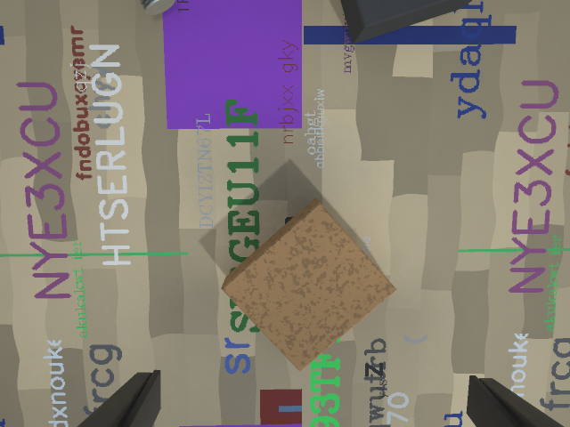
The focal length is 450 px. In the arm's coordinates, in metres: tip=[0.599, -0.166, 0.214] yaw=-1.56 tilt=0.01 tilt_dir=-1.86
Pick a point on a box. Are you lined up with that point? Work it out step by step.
Box: pixel (307, 285)
Spot straight below the gripper: (294, 266)
Gap right in the image ≈ 0.007 m
Gap up in the image ≈ -0.010 m
Image right, in the arm's axes = (cos(yaw), sin(yaw)) = (cos(-1.56), sin(-1.56)) = (0.011, -1.000)
Image up, in the arm's axes = (-sin(yaw), cos(yaw)) = (1.000, 0.011)
Move = gap right * image right + gap up * image up = 0.007 * (0.011, -1.000) + (-0.010) * (1.000, 0.011) = (-0.010, -0.007) m
Target = tip + move = (0.599, -0.166) + (-0.010, -0.007) = (0.589, -0.173) m
Distance to move = sqrt((-0.010)^2 + (-0.007)^2) = 0.012 m
Lined up (within 0.02 m)? 0.012 < 0.02, so yes
